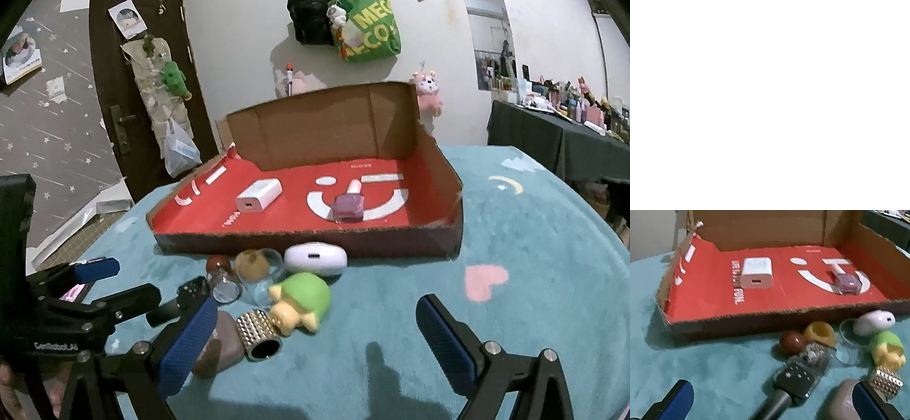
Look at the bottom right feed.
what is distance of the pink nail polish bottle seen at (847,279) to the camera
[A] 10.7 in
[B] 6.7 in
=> A
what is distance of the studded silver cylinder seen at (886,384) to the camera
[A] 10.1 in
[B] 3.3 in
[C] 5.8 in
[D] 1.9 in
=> C
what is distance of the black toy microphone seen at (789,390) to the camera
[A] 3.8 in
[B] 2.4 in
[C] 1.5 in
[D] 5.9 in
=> D
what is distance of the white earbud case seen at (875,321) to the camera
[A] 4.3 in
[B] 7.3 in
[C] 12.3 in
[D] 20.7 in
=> B
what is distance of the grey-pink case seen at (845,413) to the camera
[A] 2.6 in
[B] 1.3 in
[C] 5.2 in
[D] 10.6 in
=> C
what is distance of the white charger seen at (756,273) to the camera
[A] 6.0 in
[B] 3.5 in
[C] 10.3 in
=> C
